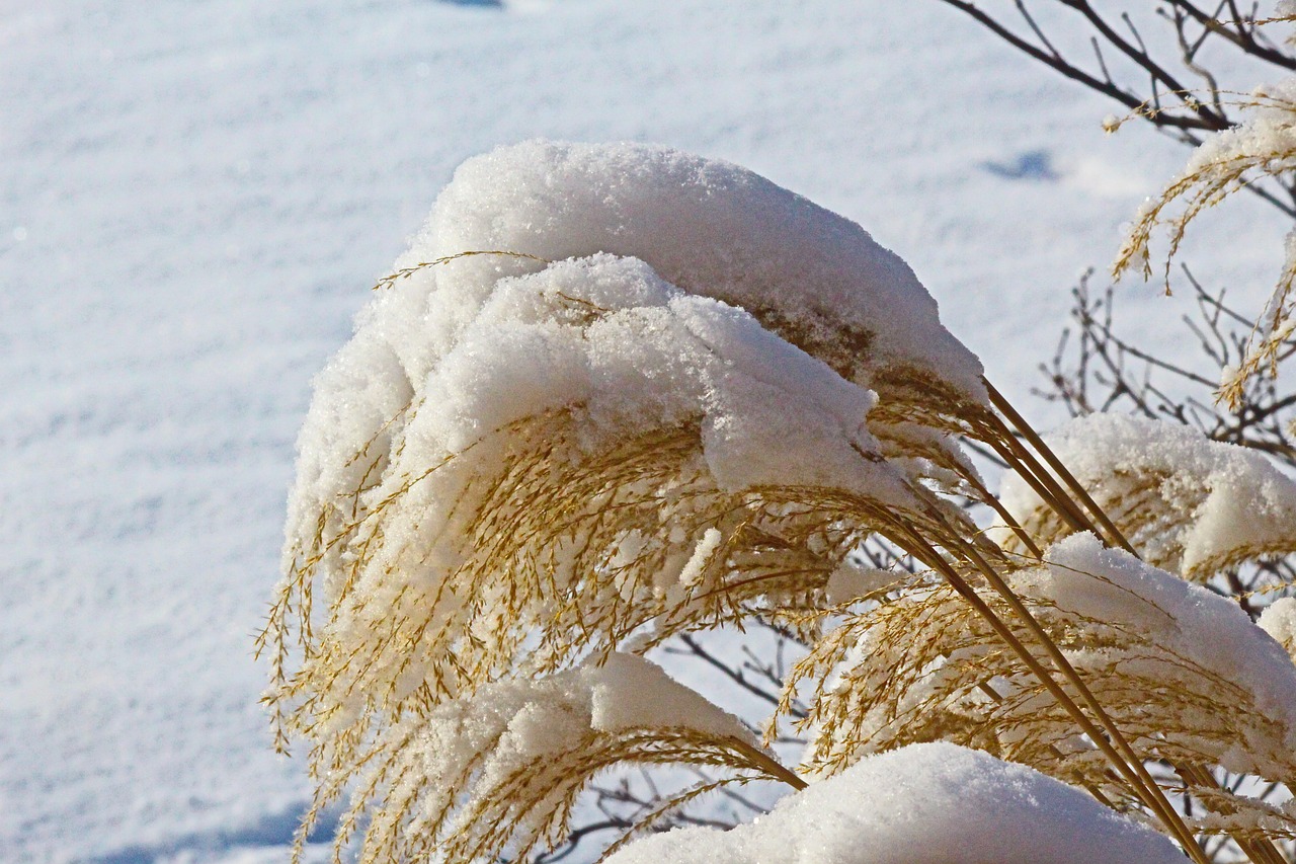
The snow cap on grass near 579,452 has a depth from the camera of 605 mm.
